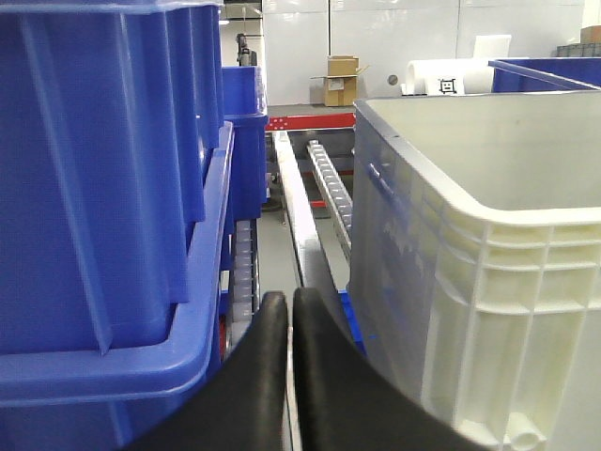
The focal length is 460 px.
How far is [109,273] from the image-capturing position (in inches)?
7.78

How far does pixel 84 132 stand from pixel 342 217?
22.23 inches

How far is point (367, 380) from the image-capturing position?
7.7 cm

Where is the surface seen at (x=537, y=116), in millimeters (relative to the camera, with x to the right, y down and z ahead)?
(240, -85, 454)

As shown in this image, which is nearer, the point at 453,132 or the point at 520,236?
the point at 520,236

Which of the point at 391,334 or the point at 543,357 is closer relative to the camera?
the point at 543,357

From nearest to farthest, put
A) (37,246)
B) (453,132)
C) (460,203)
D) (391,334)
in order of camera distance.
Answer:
(37,246) < (460,203) < (391,334) < (453,132)

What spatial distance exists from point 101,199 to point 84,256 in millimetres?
24

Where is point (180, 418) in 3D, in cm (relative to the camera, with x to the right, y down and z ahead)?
(-1.6, 3.1, 6.7)

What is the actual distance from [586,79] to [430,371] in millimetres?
938

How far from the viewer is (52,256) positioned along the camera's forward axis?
187 millimetres

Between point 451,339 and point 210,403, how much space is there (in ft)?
0.682

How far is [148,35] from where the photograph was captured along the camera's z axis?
0.615 ft

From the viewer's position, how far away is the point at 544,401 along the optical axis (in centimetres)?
24.9

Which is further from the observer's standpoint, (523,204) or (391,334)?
(523,204)

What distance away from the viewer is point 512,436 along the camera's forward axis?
25.6 cm

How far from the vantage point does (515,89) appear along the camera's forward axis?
0.912 m

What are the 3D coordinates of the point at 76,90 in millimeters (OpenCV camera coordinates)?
(-75, -40, 164)

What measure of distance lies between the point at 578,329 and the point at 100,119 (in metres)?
0.237

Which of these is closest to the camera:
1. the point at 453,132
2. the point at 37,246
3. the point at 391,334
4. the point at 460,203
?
the point at 37,246

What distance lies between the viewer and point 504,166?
475 mm

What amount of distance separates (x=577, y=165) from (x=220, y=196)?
14.39 inches

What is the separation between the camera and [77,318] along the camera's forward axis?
200 millimetres
